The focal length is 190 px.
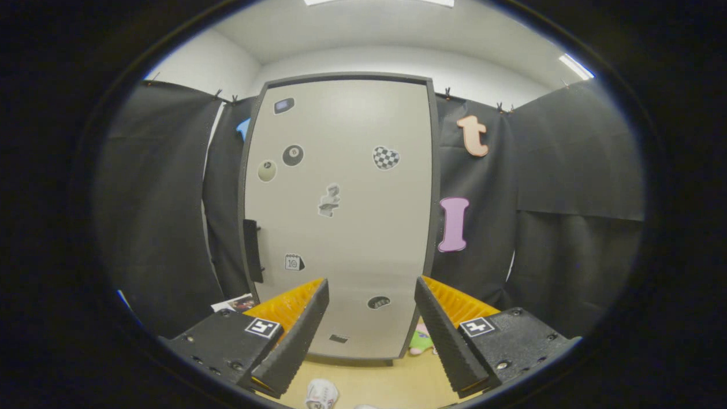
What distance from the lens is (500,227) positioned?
0.805 meters

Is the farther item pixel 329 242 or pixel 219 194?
pixel 219 194

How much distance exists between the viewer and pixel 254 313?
0.256 ft

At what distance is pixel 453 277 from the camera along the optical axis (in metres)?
0.844

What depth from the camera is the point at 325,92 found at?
30.3 centimetres

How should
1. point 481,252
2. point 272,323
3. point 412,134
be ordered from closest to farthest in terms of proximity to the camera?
point 272,323
point 412,134
point 481,252

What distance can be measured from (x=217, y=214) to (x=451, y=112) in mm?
1496

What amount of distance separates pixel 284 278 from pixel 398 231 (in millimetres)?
245

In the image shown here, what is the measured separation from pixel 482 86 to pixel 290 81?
1.313m

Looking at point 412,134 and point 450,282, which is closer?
point 412,134

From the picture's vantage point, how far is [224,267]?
2.692ft

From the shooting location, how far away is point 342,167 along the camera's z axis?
30.8 centimetres

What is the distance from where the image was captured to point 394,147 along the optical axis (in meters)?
0.304

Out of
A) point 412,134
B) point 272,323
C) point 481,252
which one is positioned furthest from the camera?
point 481,252

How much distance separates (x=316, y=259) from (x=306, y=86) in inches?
15.83

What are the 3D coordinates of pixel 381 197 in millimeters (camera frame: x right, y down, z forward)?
(30, -14, 307)

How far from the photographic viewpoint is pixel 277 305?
0.312 feet

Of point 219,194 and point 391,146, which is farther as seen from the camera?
point 219,194

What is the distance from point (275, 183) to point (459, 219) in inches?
32.86

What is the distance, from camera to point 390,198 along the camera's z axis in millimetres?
307

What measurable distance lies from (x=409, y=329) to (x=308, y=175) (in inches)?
16.74

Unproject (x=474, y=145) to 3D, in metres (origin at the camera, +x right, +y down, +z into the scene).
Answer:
(0.591, -0.363, 0.820)

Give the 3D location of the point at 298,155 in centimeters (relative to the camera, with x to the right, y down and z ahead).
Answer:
(-11.6, -10.2, 31.0)
